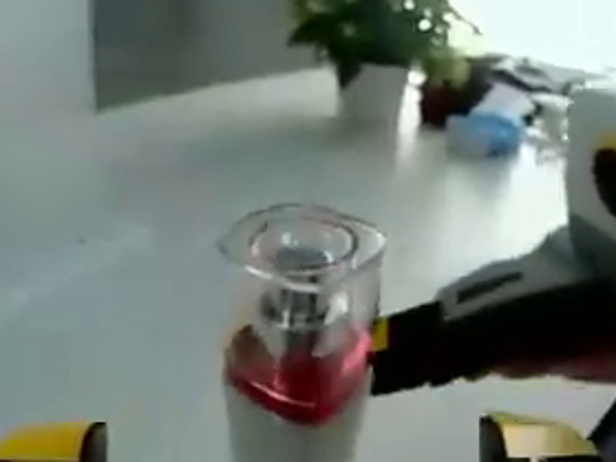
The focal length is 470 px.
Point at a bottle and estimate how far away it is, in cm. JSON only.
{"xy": [299, 374], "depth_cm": 12.3}
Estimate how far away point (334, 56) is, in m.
0.814
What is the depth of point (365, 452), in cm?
23.8
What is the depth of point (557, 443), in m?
0.085
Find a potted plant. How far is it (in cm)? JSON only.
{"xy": [376, 23], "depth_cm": 78.1}
